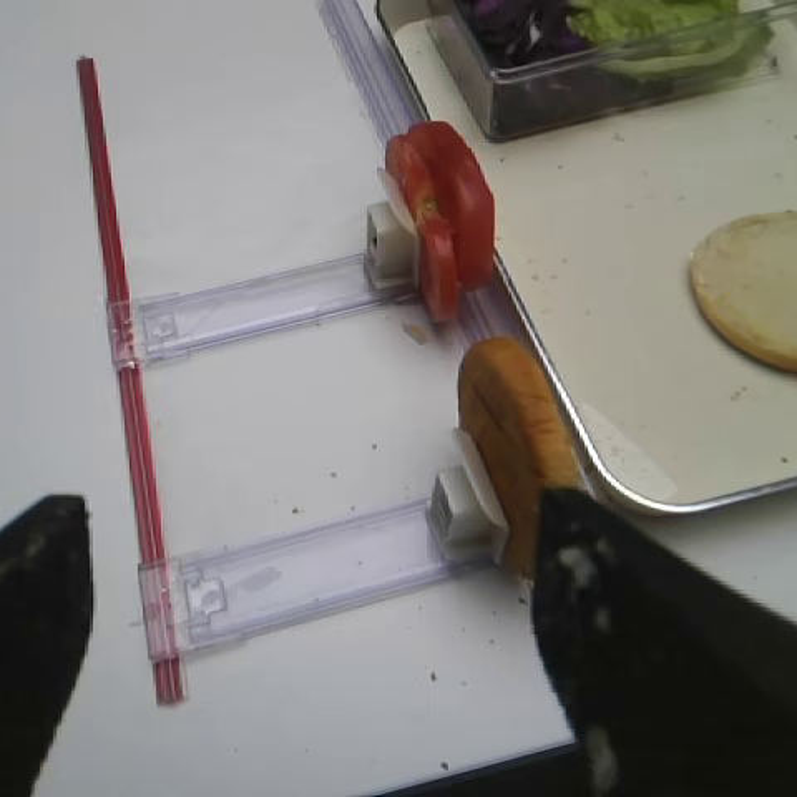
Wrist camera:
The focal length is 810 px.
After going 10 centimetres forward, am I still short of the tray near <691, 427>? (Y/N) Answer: Y
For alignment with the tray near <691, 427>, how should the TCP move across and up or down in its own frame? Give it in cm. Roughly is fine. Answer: The gripper should go 17 centimetres to the right and 9 centimetres down.
